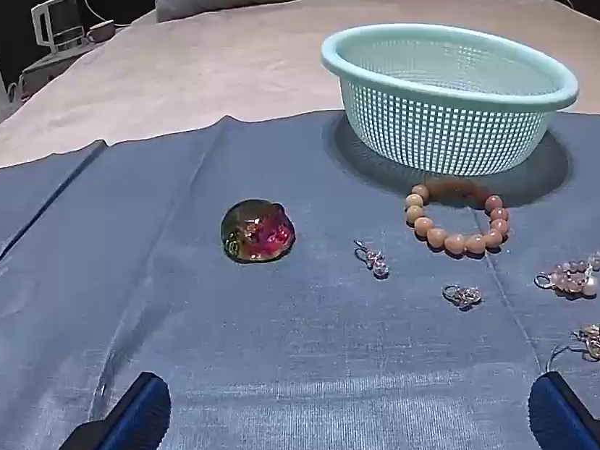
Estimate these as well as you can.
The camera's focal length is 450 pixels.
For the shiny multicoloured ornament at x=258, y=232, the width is 45 mm.
